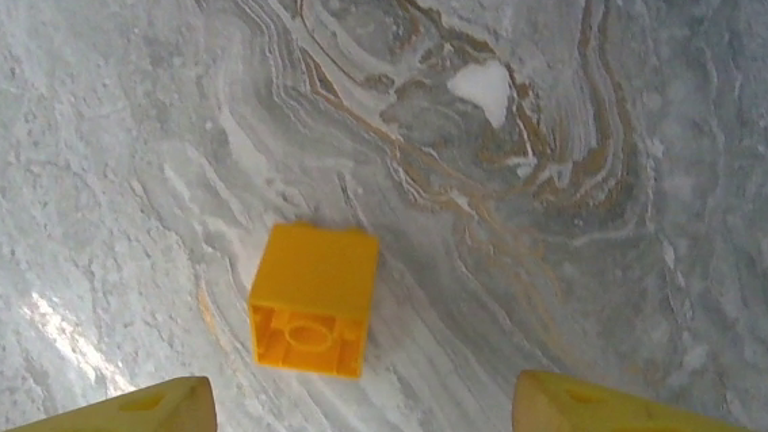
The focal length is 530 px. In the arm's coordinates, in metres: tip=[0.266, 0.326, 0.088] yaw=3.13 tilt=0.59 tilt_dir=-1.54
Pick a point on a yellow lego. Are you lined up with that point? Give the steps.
Yellow lego: at (313, 298)
Where the gripper would land: (370, 355)
Gap right in the image: about -0.014 m
Gap up in the image: about 0.017 m
Image right, in the arm's axes = (cos(yaw), sin(yaw)) = (cos(3.13), sin(3.13)) = (-1.000, 0.012)
Image up, in the arm's axes = (-sin(yaw), cos(yaw)) = (-0.012, -1.000)
Move = gap right * image right + gap up * image up = -0.014 * (-1.000, 0.012) + 0.017 * (-0.012, -1.000) = (0.014, -0.017) m
Target = tip + move = (0.266, 0.326) + (0.014, -0.017) = (0.280, 0.309) m
Distance to move = sqrt(0.014^2 + (-0.017)^2) = 0.022 m
Lined up (within 0.02 m)? 0.022 >= 0.02, so no
